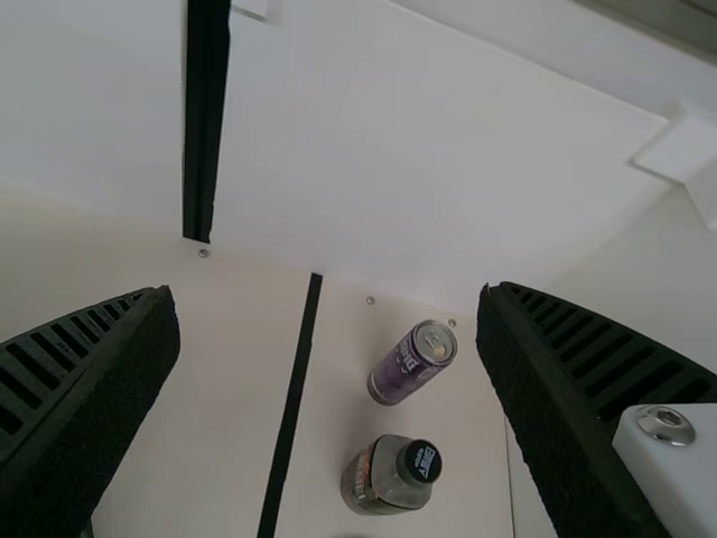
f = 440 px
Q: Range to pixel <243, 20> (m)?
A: 0.386 metres.
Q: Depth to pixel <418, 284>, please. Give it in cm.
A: 67.4 centimetres.
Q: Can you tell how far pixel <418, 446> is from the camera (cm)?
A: 40.8 centimetres.
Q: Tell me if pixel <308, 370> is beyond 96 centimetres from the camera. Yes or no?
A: No.
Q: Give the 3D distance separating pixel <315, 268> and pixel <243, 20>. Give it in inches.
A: 14.1 inches.
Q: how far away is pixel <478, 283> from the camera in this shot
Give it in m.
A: 0.656 metres.
